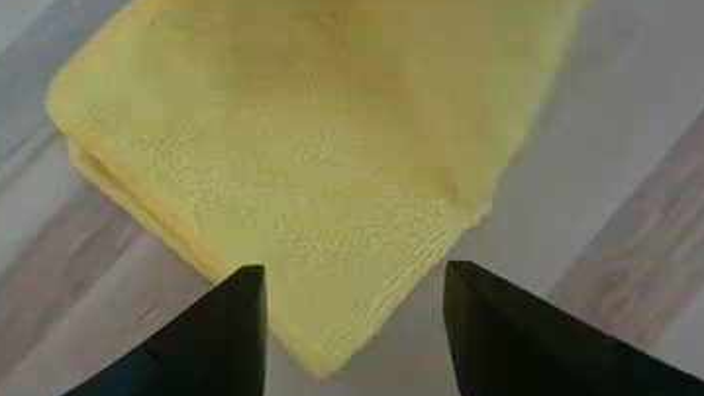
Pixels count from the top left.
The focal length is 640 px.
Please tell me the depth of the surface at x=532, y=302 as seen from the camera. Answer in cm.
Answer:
Its depth is about 9.1 cm.
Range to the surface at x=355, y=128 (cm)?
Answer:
About 24.2 cm from the camera.
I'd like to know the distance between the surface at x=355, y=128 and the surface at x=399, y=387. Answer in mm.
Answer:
roughly 101 mm
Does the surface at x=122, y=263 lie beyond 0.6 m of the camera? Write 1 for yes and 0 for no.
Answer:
0
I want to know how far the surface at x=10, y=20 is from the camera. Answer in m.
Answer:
It's 0.232 m away.
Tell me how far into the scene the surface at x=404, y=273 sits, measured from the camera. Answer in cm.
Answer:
24.1 cm or so.
